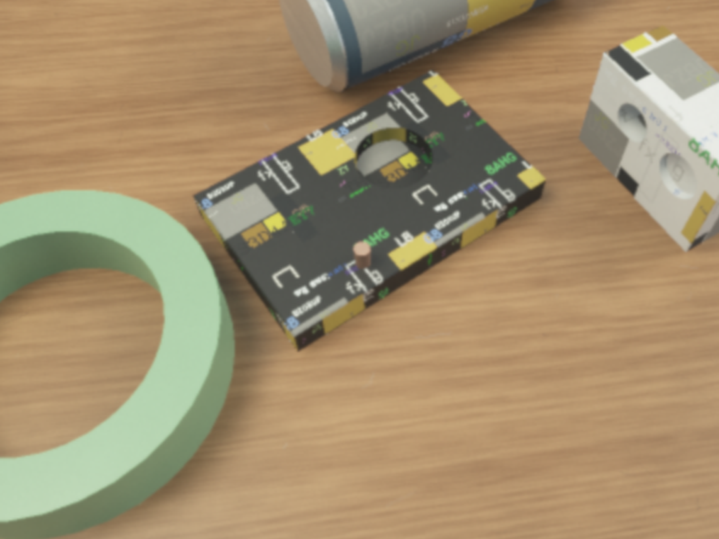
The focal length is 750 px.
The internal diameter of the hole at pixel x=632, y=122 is 1.5 cm.
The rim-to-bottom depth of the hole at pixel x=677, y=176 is 0.4 cm.
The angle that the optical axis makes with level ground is 59 deg.
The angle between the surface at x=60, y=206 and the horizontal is 0 deg.
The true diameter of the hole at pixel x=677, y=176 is 1.8 cm.
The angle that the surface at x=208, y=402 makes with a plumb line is 0 deg.
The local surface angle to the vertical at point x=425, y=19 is 16 deg.
